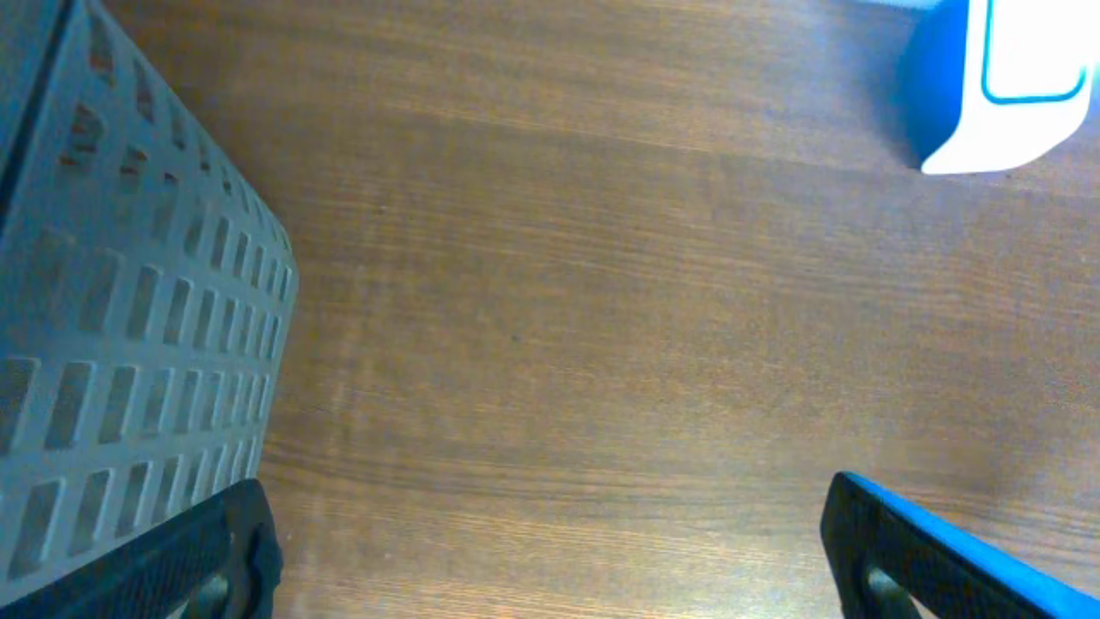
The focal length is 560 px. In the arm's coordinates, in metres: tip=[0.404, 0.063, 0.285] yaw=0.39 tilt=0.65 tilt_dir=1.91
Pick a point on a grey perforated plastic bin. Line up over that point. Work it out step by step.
Grey perforated plastic bin: at (150, 274)
Going straight down, the gripper lands at: (532, 440)
Gap right in the image ≈ -0.149 m
Gap up in the image ≈ 0.067 m
Image right, in the arm's axes = (cos(yaw), sin(yaw)) = (cos(0.39), sin(0.39)) = (0.925, 0.380)
Image up, in the arm's axes = (-sin(yaw), cos(yaw)) = (-0.380, 0.925)
Move = gap right × image right + gap up × image up = -0.149 × (0.925, 0.380) + 0.067 × (-0.380, 0.925) = (-0.163, 0.005) m
Goal = tip + move = (0.404, 0.063) + (-0.163, 0.005) = (0.241, 0.068) m
Length of the move = √((-0.163)² + 0.005²) = 0.163 m
Lined up before the move (within 0.02 m)? 0.163 ≥ 0.02, so no
